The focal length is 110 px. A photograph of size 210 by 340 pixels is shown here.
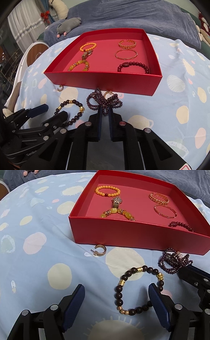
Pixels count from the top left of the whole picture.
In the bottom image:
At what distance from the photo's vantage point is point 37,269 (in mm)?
129

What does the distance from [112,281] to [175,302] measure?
0.09 m

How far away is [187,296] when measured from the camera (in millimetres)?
115

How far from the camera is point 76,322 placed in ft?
0.33

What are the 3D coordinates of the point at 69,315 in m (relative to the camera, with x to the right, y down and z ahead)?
(-0.029, 0.046, 0.073)

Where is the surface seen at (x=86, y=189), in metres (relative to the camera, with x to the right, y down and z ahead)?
(-0.034, -0.114, 0.170)

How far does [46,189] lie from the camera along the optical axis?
274 mm

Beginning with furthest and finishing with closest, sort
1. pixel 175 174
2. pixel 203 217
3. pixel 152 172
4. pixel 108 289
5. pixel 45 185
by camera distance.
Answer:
pixel 175 174 > pixel 152 172 > pixel 45 185 > pixel 203 217 > pixel 108 289

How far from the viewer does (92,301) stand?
113mm

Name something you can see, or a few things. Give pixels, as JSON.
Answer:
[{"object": "dark bead bracelet", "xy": [140, 289]}]

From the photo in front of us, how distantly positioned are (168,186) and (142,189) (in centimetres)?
8.8

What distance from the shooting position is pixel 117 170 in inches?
25.87

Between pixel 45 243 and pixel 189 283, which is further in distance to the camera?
pixel 45 243

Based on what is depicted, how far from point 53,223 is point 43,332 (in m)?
0.17

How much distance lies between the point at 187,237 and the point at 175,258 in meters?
0.04

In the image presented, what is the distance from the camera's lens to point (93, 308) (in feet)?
0.36

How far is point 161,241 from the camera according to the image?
13.7cm

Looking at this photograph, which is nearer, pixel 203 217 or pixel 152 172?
pixel 203 217
